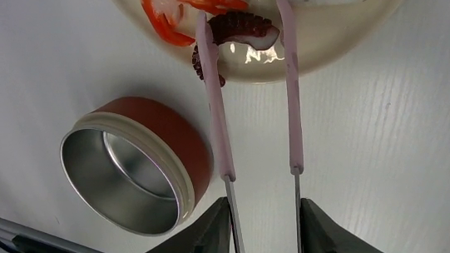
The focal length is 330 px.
Question: Tell me the width of the small bowl seen at (x=136, y=161) in the real world. (Unit: inches) No need to be exact. Just the number.
Answer: 4

Question: Please report the distance between the lens and the pale plate seen at (x=328, y=30). (Unit: inches) No need to be exact. Just the number.
Answer: 7

Question: how far away is the small bowl seen at (x=136, y=161) from the camera in this shot
(Unit: inches) No need to be exact. Just the number.
Answer: 12

Question: Say how far the small bowl seen at (x=136, y=161) is from the pale plate seen at (x=328, y=30). (Unit: inches) No need to be exact. Just the number.
Answer: 8

